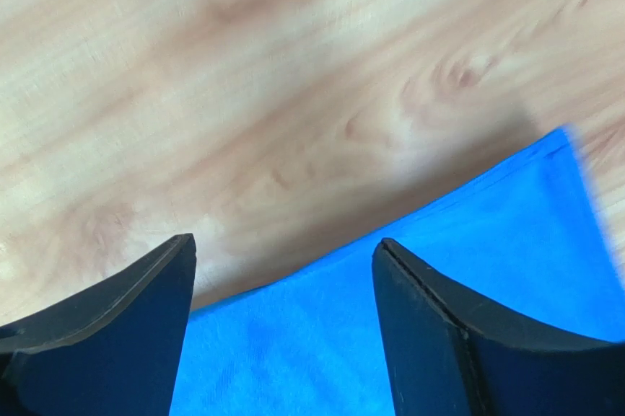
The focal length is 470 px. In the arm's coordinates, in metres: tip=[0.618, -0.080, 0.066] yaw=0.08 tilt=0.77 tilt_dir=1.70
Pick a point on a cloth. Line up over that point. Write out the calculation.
Cloth: at (283, 392)
Spot straight below the gripper: (286, 224)
Gap right in the image: about -0.002 m
Gap up in the image: about -0.075 m
Image right, in the arm's axes = (cos(yaw), sin(yaw)) = (cos(0.08), sin(0.08)) = (0.997, 0.080)
Image up, in the arm's axes = (-sin(yaw), cos(yaw)) = (-0.080, 0.997)
Move = gap right * image right + gap up * image up = -0.002 * (0.997, 0.080) + (-0.075) * (-0.080, 0.997) = (0.004, -0.075) m
Target = tip + move = (0.618, -0.080) + (0.004, -0.075) = (0.622, -0.155) m
Length of the move = sqrt(0.004^2 + (-0.075)^2) = 0.075 m
Lined up before moving (within 0.02 m)? 0.075 >= 0.02, so no
